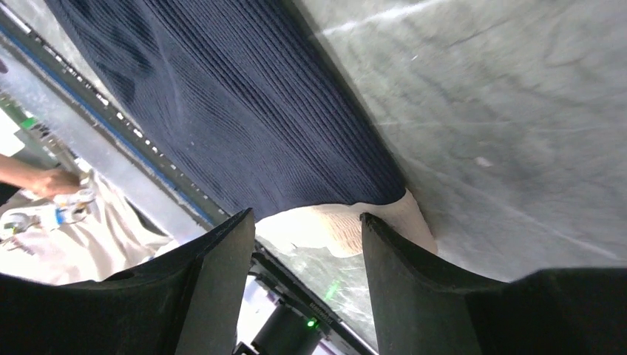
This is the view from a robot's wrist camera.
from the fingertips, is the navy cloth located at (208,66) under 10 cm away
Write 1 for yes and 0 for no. 1
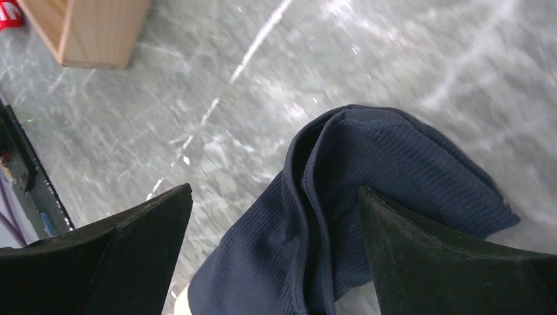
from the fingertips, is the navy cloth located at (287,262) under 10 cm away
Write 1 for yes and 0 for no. 1
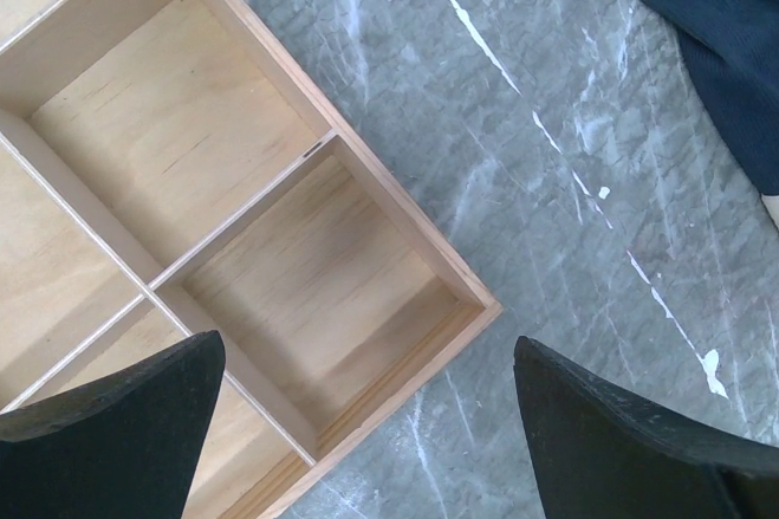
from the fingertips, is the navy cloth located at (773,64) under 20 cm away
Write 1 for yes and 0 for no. 0
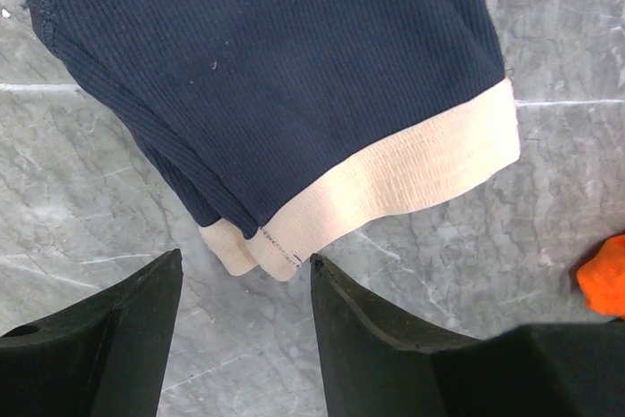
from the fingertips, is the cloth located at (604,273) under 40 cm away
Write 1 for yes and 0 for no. 1
